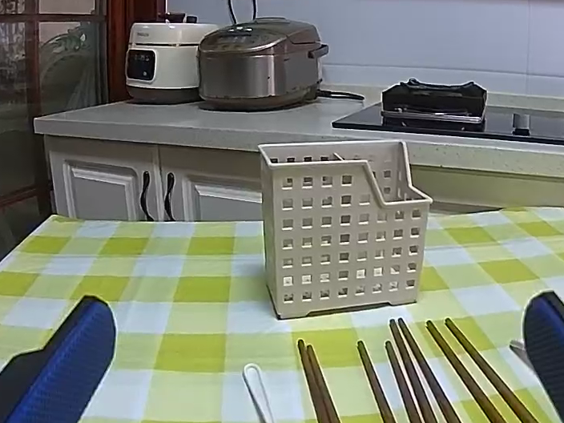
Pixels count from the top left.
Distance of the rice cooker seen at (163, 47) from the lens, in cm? 124.8
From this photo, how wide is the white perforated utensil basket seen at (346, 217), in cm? 14.9
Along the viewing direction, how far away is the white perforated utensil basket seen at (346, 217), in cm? 43.1
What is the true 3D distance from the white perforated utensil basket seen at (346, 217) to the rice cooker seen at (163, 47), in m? 0.992
